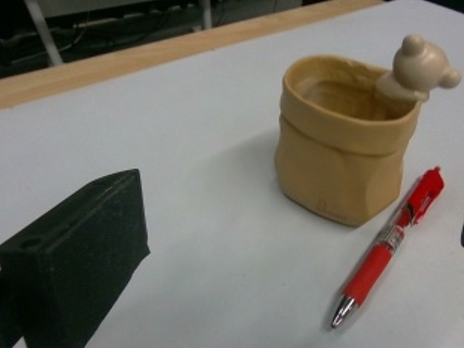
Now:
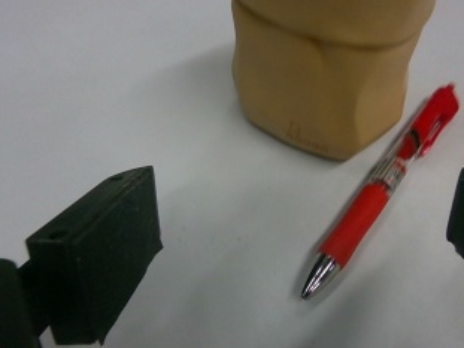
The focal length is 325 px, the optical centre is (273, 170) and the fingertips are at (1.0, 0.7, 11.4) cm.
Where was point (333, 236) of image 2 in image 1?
[353, 283]
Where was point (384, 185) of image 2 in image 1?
[388, 246]
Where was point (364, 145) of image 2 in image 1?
[372, 216]
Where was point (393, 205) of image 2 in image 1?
[395, 261]
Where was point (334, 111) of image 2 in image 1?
[351, 193]
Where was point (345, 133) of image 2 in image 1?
[358, 208]
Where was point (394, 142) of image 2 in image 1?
[394, 213]
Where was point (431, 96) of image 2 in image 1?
[423, 176]
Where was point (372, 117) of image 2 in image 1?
[377, 198]
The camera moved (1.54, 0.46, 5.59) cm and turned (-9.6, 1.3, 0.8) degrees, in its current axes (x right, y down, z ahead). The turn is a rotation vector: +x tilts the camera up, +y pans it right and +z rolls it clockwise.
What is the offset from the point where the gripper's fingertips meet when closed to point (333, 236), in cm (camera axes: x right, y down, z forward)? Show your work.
Match in image 1: (353, 283)
Lens distortion: small
Without the rotation = (353, 283) rotated by (9.6, -1.3, -0.8) degrees = (343, 223)
Shift in y = 223 − 236 = -13 px
Pixels from centre = 223 − 170 = 53 px
Depth = (focal length × move down − pixels from centre × move ahead) / shift = (325 × 0.46 − 53 × 5.59) / (-13) = (149.5 − 296.27) / (-13) = -146.77 / (-13) = 11.3 cm
Right of the camera = (x − centre x) × depth / focal length = (333 − 273) × 11.3 / 325 = 2.1 cm
Down from the camera = (y − centre y) × depth / focal length = (236 − 170) × 11.3 / 325 = 2.3 cm
Offset = (right, down, depth) − fingertips = (2.1, 2.3, 11.3) − (1.0, 0.7, 11.4) = (1.1, 1.6, -0.1) cm
Between the fingers? maybe
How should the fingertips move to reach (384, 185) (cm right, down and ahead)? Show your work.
Match in image 1: (388, 246)
Lens distortion: small
Without the rotation = (388, 246) rotated by (9.6, -1.3, -0.8) degrees = (378, 188)
Shift in x = 378 − 384 = -6 px, too small to triangulate
Depth ≈ 13.5 cm
Right of the camera = (x − centre x) × depth / focal length = (384 − 273) × 13.5 / 325 = 4.6 cm
Down from the camera = (y − centre y) × depth / focal length = (185 − 170) × 13.5 / 325 = 0.6 cm
Offset = (right, down, depth) − fingertips = (4.6, 0.6, 13.5) − (1.0, 0.7, 11.4) = (3.6, -0.1, 2.1) cm
Between the fingers? no
